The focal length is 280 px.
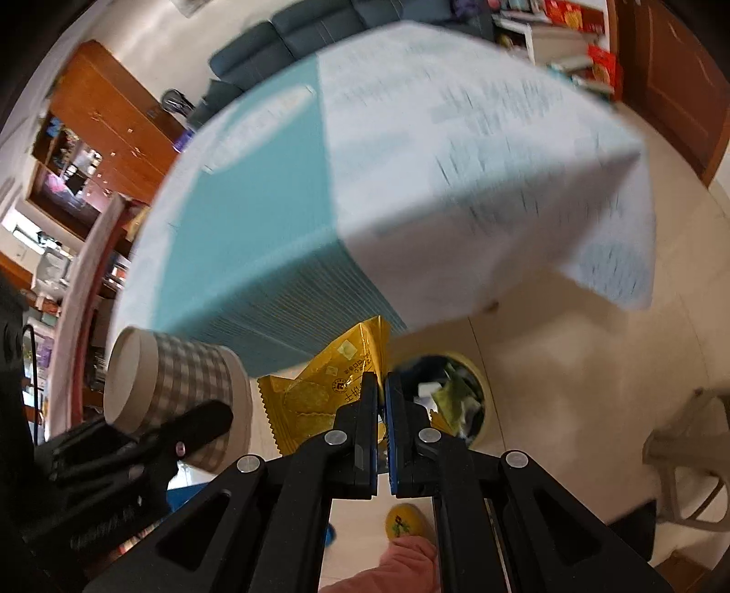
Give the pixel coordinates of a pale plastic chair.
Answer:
[685,451]

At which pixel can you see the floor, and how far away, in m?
(563, 350), 0.628 m

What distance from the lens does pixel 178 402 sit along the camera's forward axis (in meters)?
0.091

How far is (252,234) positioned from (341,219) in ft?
0.247

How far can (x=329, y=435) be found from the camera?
0.258 feet

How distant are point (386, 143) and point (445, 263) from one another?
0.093 meters

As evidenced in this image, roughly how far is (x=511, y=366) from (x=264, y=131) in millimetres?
726

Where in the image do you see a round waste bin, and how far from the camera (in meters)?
[477,372], 0.482 meters

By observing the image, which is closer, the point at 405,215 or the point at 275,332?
the point at 405,215

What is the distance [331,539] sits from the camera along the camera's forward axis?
2.192 ft

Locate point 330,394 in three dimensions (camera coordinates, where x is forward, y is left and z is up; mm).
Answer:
(131, 23, -39)

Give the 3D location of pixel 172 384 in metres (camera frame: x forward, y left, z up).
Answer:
(0.091, 0.085, -0.030)

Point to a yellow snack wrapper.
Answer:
(319, 392)

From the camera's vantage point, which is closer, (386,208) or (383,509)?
(386,208)

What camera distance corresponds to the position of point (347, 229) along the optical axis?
0.488 feet

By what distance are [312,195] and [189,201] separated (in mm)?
231

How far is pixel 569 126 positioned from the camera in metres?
0.121

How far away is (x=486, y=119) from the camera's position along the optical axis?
5.70 inches

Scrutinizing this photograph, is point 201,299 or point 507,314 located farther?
point 507,314

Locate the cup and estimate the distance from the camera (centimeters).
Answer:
[182,388], 9.4 centimeters

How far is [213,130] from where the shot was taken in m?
0.398

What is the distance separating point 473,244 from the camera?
16.3 centimetres
